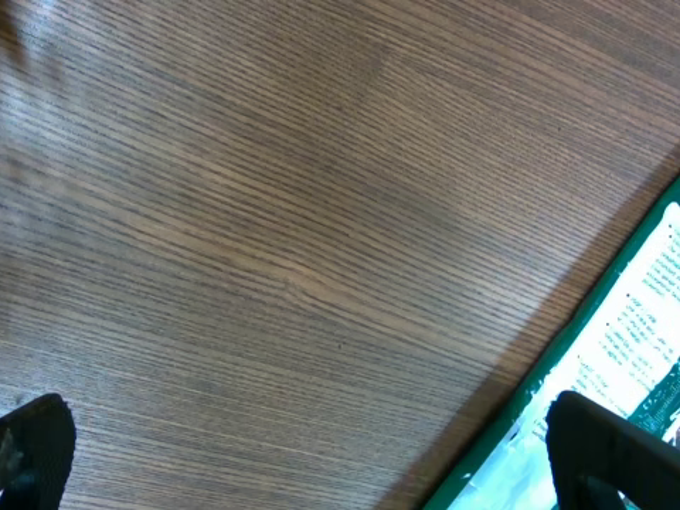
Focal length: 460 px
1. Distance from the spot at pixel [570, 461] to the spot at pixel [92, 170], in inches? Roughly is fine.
6
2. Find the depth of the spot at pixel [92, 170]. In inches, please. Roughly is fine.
6
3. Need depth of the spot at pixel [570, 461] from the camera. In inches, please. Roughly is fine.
3
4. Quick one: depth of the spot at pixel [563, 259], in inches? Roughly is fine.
8
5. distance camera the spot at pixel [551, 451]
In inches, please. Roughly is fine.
4
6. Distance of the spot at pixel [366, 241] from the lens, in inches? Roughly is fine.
7
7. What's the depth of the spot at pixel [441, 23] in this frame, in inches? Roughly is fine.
7
